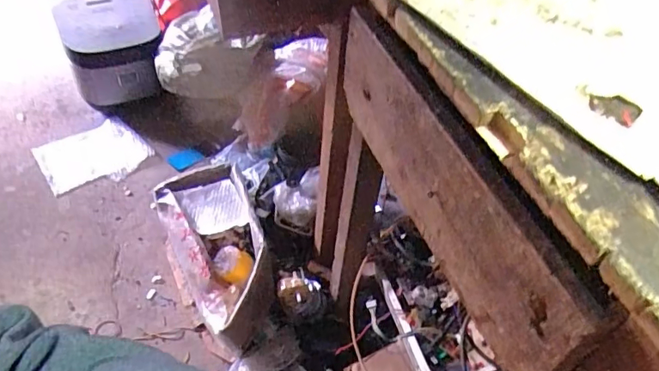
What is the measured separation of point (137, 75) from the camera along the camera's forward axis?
4.137 ft

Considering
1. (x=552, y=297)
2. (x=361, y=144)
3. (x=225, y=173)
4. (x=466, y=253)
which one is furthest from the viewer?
(x=225, y=173)

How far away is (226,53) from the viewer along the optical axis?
1109 mm

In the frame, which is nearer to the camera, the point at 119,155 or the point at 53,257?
the point at 53,257

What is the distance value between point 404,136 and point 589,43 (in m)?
0.18

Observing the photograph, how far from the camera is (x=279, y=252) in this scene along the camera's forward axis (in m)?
1.22

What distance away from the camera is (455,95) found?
14.20 inches

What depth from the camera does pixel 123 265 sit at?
3.780 ft

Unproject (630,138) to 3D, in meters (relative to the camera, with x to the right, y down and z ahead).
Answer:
(0.194, -0.030, 0.321)

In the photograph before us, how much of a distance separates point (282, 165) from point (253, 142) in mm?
108

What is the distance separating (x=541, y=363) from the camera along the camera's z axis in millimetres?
373

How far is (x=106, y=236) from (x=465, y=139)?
1.01m

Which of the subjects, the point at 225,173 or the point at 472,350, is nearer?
the point at 472,350

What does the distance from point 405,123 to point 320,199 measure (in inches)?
25.93

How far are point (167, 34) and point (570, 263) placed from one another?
3.771ft

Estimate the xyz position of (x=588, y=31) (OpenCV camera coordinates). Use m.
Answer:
(0.209, -0.124, 0.403)

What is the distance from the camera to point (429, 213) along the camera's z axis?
0.50 meters

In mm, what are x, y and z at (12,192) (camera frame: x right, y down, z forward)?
(-751, 18, 1234)

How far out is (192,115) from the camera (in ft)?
4.24

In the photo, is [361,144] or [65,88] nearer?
[361,144]

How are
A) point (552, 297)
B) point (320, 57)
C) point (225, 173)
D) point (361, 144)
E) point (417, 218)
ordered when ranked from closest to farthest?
point (552, 297) → point (417, 218) → point (361, 144) → point (225, 173) → point (320, 57)

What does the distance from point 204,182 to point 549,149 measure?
863 millimetres

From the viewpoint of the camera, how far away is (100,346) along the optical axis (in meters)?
0.30
